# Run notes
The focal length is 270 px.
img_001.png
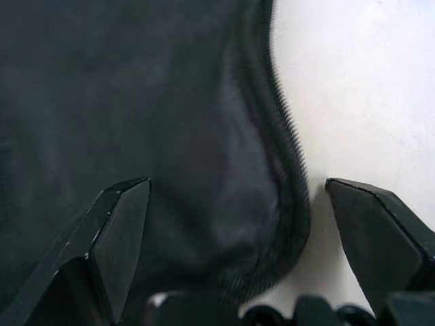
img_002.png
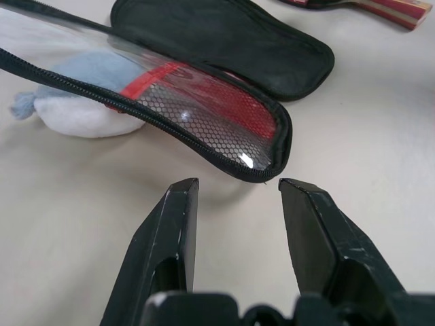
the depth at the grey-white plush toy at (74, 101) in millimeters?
178
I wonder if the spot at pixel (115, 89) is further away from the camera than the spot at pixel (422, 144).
nope
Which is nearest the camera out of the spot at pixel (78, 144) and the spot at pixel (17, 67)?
spot at pixel (17, 67)
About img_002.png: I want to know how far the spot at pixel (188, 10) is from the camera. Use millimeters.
302
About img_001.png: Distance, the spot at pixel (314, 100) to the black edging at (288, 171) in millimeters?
34
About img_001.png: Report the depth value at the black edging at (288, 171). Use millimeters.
104
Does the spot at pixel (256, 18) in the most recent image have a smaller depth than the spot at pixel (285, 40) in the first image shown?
nope
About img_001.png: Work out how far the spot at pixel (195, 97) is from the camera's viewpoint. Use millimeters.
116
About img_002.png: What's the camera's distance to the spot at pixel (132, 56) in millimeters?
193
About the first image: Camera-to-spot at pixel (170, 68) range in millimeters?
123
